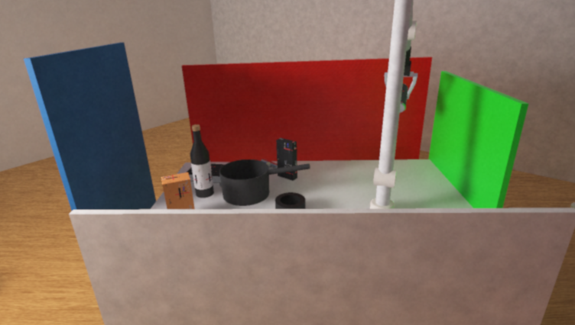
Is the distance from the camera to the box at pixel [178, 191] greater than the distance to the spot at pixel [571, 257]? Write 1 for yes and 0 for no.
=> 0
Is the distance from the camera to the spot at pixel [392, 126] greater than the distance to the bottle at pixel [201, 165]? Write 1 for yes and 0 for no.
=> 0
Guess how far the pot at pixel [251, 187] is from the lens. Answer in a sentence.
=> It's 130 centimetres away.
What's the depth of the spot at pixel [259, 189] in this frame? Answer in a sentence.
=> I'd estimate 133 centimetres.
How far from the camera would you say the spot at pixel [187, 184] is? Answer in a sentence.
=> It's 120 centimetres away.
